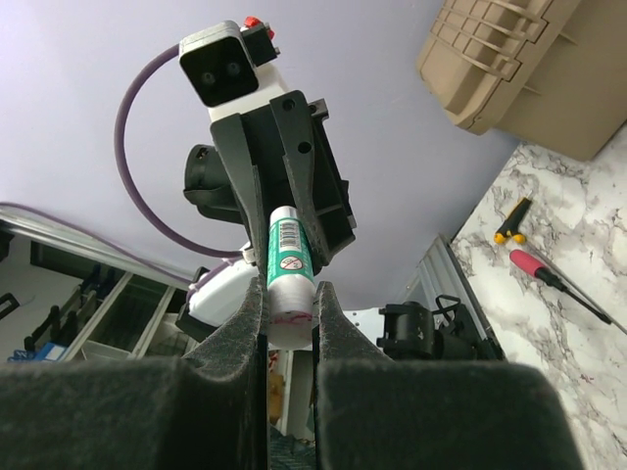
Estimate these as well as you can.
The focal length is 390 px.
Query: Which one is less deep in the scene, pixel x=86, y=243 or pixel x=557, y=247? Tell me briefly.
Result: The nearer one is pixel x=557, y=247.
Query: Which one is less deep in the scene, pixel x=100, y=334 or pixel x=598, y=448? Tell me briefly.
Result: The nearer one is pixel x=598, y=448.
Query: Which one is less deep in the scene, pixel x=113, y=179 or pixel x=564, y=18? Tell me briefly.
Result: The nearer one is pixel x=564, y=18.
